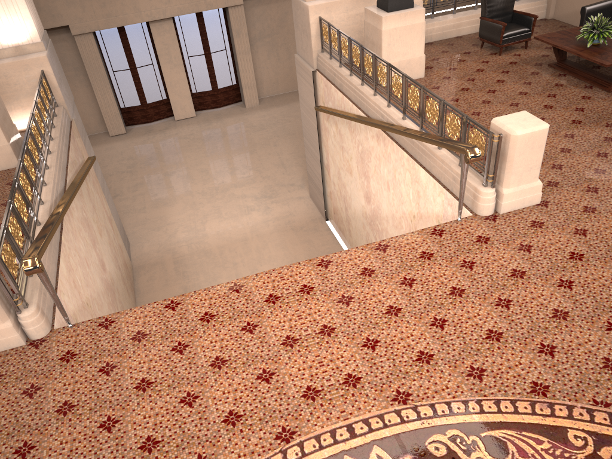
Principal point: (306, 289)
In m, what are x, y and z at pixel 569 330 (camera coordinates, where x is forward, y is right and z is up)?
(3.89, 1.94, -0.30)

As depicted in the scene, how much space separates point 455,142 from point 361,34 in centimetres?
486

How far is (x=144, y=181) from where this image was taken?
12805 mm

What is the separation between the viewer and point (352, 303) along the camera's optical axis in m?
4.35

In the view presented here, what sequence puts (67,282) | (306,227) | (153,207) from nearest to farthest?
(67,282) < (306,227) < (153,207)

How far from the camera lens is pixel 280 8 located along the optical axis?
48.7 ft

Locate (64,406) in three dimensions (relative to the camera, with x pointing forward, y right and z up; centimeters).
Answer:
(382, -176, -85)

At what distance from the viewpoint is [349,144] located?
26.7ft

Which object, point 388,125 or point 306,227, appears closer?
point 388,125

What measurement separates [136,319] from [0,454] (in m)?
1.40

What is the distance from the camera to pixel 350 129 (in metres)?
7.93

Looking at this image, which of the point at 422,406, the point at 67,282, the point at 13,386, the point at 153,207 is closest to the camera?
the point at 422,406

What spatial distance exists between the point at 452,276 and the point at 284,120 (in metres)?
11.4

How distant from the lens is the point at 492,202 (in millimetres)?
5023

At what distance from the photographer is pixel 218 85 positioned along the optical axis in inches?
608

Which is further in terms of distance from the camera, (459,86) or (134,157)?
(134,157)

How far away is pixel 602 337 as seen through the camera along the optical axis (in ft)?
12.5

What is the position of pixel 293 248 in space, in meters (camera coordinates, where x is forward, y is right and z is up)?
(10.08, -0.25, 0.79)

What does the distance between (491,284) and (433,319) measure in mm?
645

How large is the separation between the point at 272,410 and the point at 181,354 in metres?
0.95

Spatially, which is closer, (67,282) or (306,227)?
(67,282)

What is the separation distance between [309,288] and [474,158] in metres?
1.80

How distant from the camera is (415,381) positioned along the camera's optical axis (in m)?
3.68
